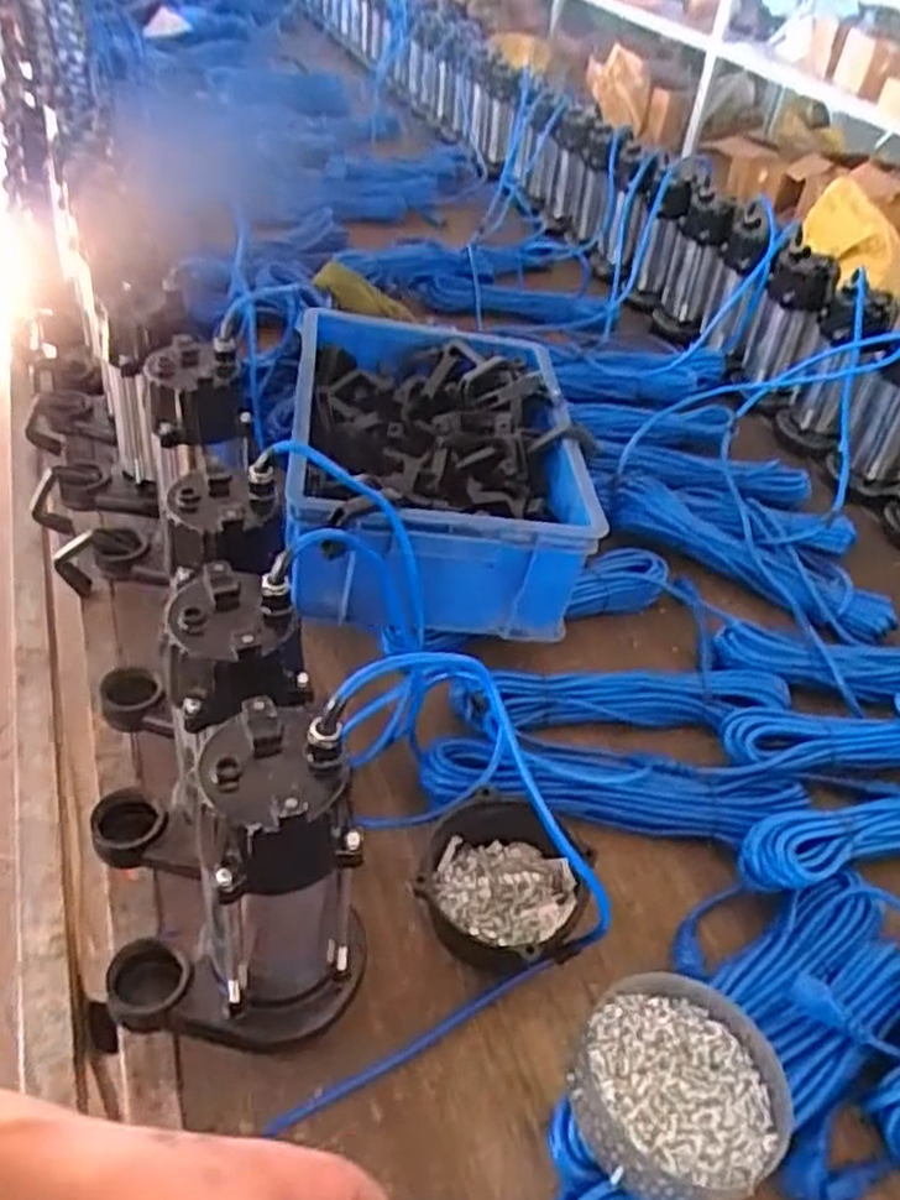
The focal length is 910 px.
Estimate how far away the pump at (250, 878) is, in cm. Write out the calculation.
Endpoints: (257, 697), (259, 1053)
Actual span ~ 21.8 cm
Span in the image = sqrt((259 - 257)**2 + (1053 - 697)**2) = 356 px
Depth = focal length * actual span / span in the image = 910 * 21.8 / 356 = 55.7 cm
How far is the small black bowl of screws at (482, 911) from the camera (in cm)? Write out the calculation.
Endpoints: (454, 809), (552, 956)
Actual span ~ 14.1 cm
Span in the image = sqrt((552 - 454)**2 + (956 - 809)**2) = 177 px
Depth = focal length * actual span / span in the image = 910 * 14.1 / 177 = 72.5 cm
